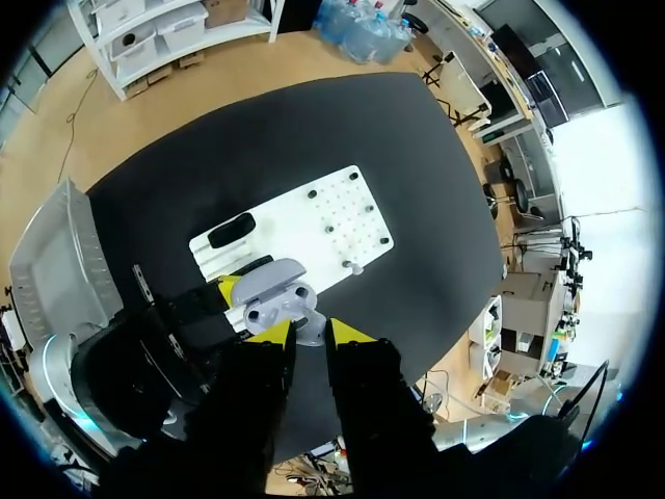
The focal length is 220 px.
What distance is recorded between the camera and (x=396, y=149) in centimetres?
39.4

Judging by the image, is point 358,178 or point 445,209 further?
point 445,209

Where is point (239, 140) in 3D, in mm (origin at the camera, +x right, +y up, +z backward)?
(-127, 163, -310)

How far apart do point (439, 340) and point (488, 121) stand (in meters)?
1.646

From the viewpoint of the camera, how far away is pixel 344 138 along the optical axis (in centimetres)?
36.1

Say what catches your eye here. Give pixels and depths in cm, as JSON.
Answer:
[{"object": "small grey earbud", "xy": [310, 331], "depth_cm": 10.5}]

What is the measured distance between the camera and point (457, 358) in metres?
1.336

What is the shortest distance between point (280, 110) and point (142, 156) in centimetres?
25.3

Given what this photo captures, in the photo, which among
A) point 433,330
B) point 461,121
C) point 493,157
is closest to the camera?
point 433,330

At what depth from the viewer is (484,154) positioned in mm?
1643

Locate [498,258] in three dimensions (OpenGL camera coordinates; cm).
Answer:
(53.8, -4.8, -49.6)

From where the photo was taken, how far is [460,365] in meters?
1.346

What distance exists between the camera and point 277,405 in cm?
5.7

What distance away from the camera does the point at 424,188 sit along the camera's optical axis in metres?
0.409

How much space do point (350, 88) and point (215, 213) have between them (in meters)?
0.361

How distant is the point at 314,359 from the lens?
1.080ft

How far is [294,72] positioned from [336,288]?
1425 mm

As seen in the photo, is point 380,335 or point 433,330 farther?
point 433,330
